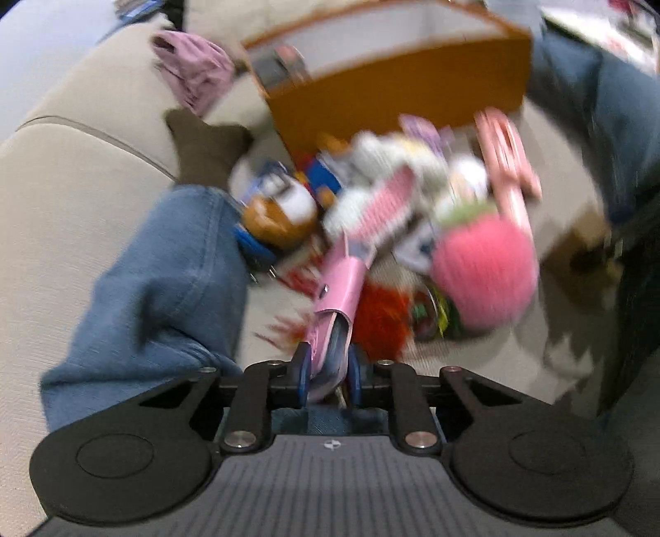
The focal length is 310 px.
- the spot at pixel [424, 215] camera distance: 22.5 cm
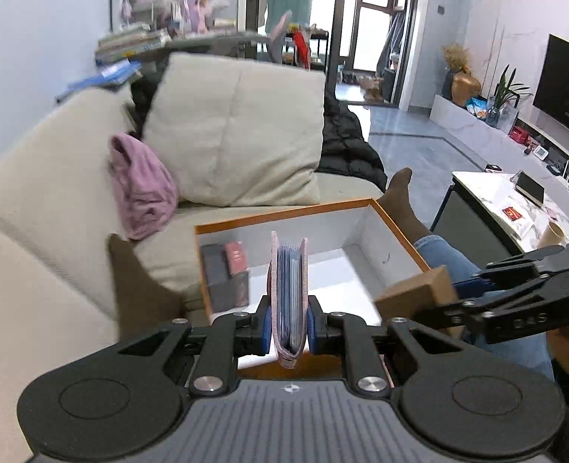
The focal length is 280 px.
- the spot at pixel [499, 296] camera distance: 14.1 cm
